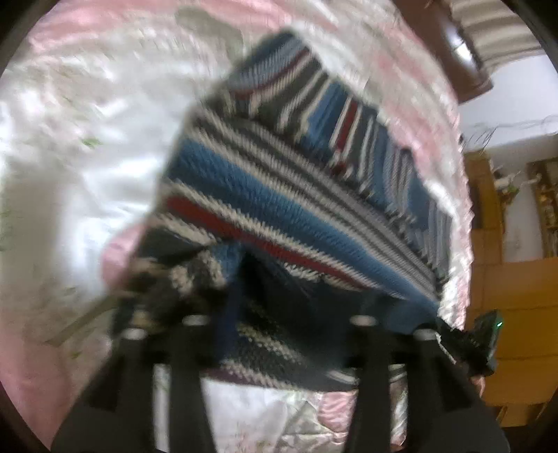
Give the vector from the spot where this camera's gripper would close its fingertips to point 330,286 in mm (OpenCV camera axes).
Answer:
(45, 15, 50)

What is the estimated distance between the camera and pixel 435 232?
37.3cm

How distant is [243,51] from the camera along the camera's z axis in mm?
166

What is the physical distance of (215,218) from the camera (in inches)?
4.88

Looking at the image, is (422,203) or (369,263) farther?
(422,203)

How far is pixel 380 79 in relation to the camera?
37.1 cm

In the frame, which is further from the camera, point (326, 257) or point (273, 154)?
point (326, 257)

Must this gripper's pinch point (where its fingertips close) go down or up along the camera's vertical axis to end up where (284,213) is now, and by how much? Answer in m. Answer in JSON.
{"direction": "up", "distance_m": 0.046}

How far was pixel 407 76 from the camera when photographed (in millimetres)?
510

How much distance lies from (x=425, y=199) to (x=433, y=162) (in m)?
0.202

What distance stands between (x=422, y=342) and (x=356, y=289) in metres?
0.144

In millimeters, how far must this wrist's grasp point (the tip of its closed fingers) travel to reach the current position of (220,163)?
86

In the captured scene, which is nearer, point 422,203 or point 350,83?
point 350,83

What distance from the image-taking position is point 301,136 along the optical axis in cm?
17.7

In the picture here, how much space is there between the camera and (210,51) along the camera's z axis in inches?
5.56

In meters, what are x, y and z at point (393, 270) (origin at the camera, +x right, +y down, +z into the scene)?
(0.156, 0.057, 0.262)

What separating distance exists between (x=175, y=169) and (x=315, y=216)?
0.119m

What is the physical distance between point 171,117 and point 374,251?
0.246 m

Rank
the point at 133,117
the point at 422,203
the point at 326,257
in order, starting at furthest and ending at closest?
1. the point at 422,203
2. the point at 326,257
3. the point at 133,117

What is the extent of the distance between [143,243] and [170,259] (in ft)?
0.062

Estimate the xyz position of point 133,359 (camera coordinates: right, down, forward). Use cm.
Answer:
(-5.2, 4.5, 5.1)

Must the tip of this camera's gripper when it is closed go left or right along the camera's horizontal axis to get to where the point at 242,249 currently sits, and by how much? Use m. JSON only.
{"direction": "left", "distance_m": 0.023}

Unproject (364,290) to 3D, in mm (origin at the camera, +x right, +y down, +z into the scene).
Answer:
(92, 67, 214)

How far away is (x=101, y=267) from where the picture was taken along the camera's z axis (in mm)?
86

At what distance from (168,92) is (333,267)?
201 mm

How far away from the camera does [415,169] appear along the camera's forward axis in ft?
1.185

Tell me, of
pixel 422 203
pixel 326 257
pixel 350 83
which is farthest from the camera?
pixel 422 203
